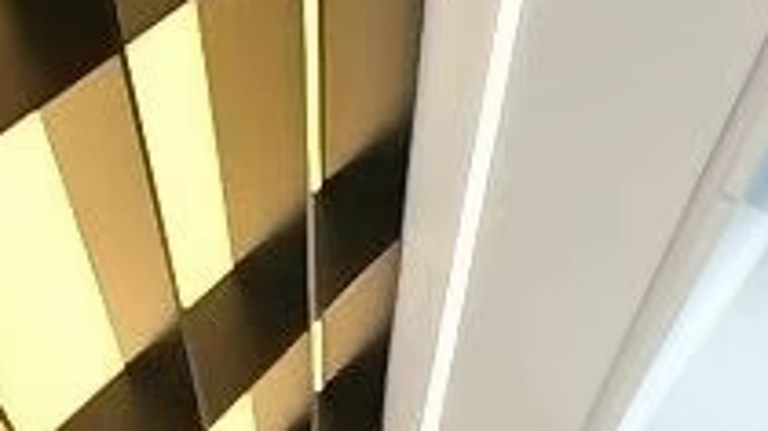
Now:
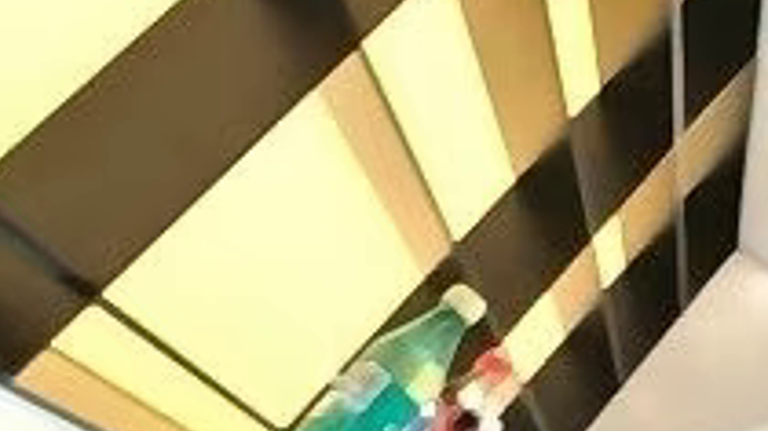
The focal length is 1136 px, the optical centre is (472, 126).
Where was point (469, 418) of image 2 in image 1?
out of view
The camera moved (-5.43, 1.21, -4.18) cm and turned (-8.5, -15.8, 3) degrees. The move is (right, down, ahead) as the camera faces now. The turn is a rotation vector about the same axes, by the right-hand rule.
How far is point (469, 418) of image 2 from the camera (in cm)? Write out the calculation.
Match in image 1: out of view, so can't triangulate
Depth ≈ 87.3 cm
